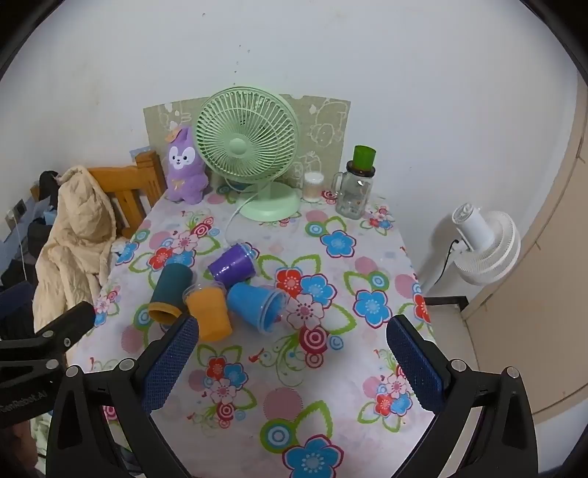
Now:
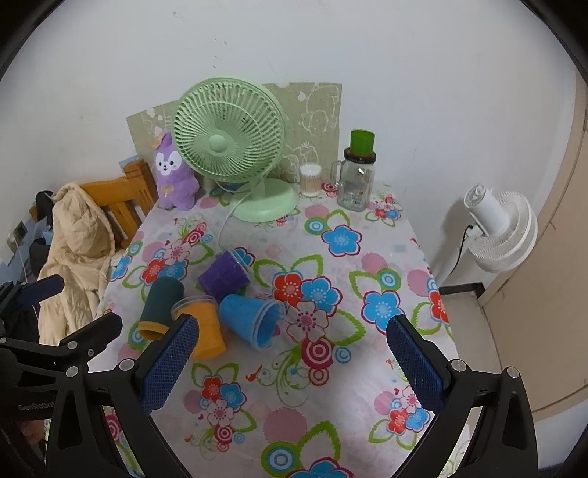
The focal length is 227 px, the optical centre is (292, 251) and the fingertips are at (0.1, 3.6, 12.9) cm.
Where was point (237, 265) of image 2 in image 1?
[247, 257]
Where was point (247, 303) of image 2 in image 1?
[254, 291]
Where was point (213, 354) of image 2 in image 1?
[219, 336]
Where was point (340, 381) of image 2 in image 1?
[333, 366]
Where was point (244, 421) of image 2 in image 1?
[245, 398]
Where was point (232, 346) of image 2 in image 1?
[237, 330]
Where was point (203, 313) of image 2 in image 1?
[212, 298]
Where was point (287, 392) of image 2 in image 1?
[286, 373]
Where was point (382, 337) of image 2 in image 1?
[371, 329]
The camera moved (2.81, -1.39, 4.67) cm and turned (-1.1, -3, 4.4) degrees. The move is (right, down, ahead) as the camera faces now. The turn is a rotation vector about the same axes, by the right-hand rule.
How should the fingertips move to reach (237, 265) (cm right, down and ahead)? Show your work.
In image 1: (247, 257)
Lens distortion: small
With the camera's turn undone = (247, 257) rotated by (1.1, 3, -4.4) degrees = (260, 256)
Disparity in x = 260 − 237 = 23 px
Pixels from centre = 260 − 292 = -32 px
Depth = (focal length × move right − pixels from centre × move ahead) / disparity = (227 × 2.81 − (-32) × 4.67) / 23 = (637.87 − (-149.44)) / 23 = 787.31 / 23 = 34.2 cm
Right of the camera = (x − centre x) × depth / focal length = (237 − 292) × 34.2 / 227 = -8.3 cm
Down from the camera = (y − centre y) × depth / focal length = (265 − 251) × 34.2 / 227 = 2.1 cm
From the fingertips = (right, down, depth) − fingertips = (-8.3, 2.1, 34.2) − (0.1, 3.6, 12.9) = (-8.4, -1.5, 21.3) cm
Would the fingertips close on that exact spot? no
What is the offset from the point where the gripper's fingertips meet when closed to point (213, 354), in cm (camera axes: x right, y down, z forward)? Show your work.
In image 1: (219, 336)
Lens distortion: too large to triangulate
Depth ≈ 29.6 cm
Right of the camera ≈ -11.7 cm
Down from the camera ≈ 15.3 cm
From the fingertips = (right, down, depth) − fingertips = (-11.7, 15.3, 29.6) − (0.1, 3.6, 12.9) = (-11.8, 11.7, 16.7) cm
Would the fingertips close on that exact spot? no
